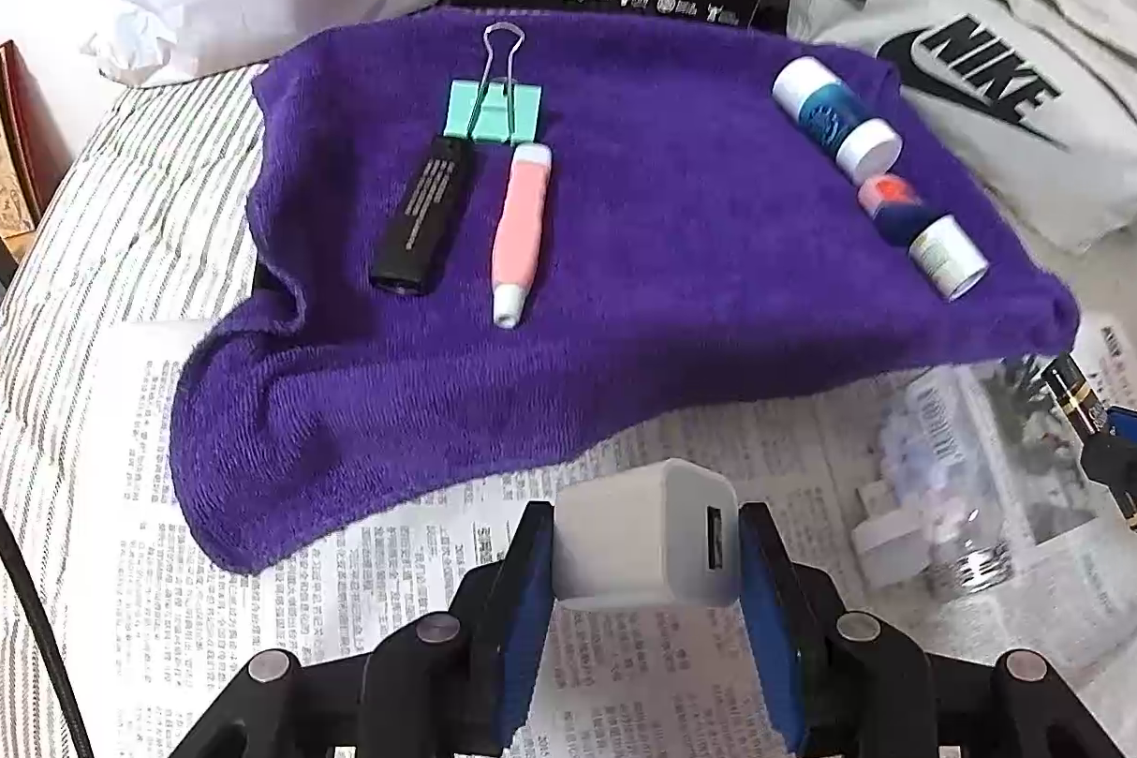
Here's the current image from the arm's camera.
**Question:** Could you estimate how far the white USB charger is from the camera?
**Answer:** Roughly 9.8 centimetres from the viewpoint.

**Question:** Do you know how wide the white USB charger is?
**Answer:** 2.5 centimetres wide.

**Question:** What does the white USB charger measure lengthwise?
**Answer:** It comes to about 3.6 centimetres.

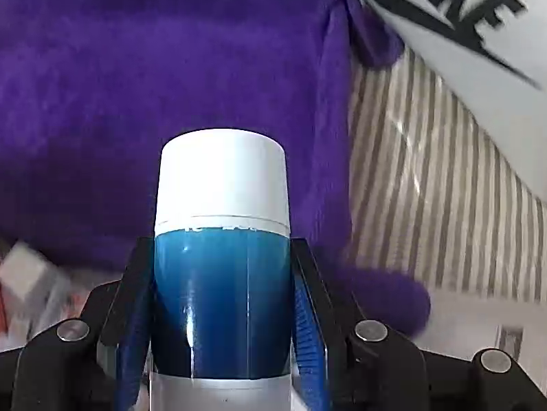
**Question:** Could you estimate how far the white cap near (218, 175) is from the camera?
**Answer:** Roughly 10.2 centimetres from the viewpoint.

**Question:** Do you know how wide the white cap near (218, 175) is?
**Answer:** 3.3 centimetres wide.

